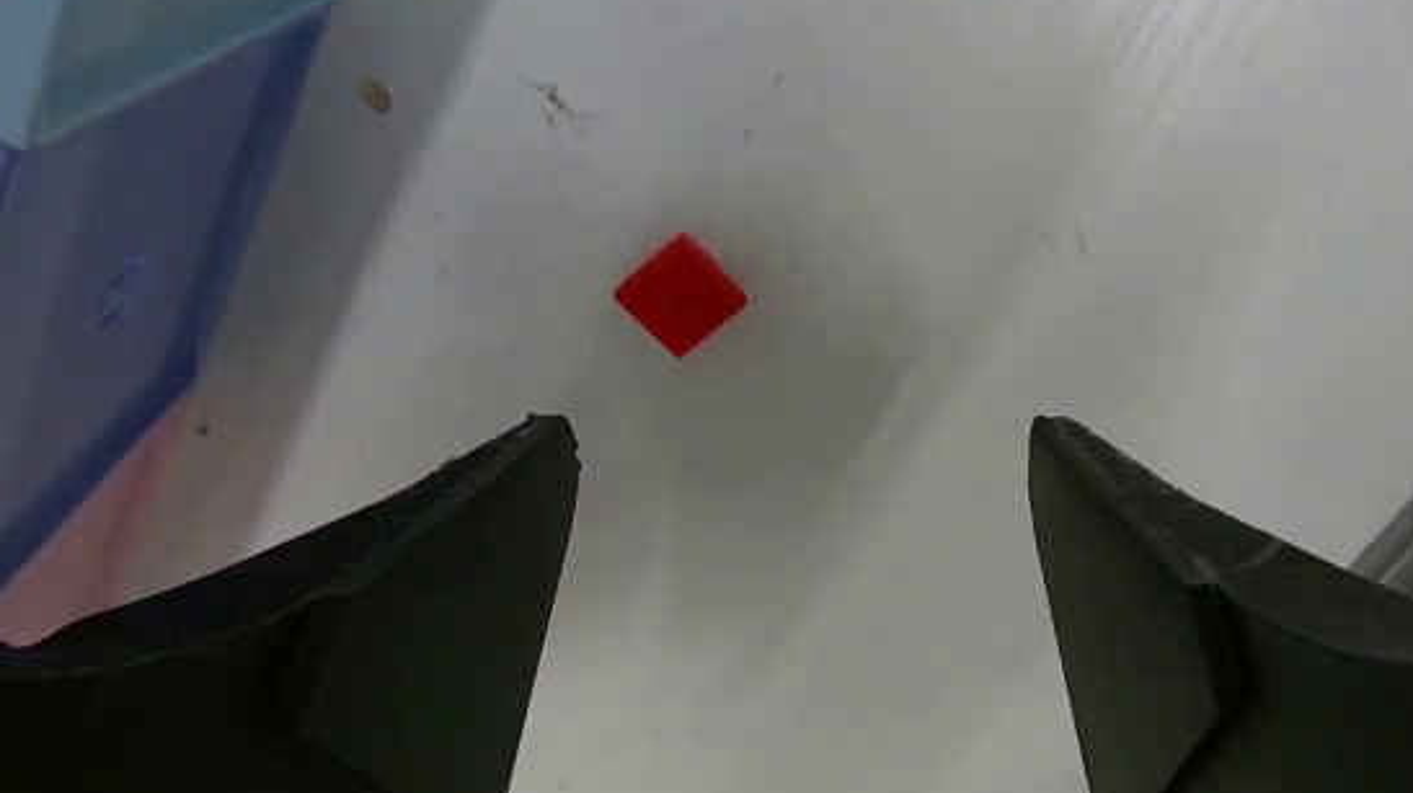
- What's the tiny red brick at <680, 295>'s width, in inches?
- 0.6 in
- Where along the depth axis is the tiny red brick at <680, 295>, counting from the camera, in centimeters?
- About 16.7 cm from the camera.
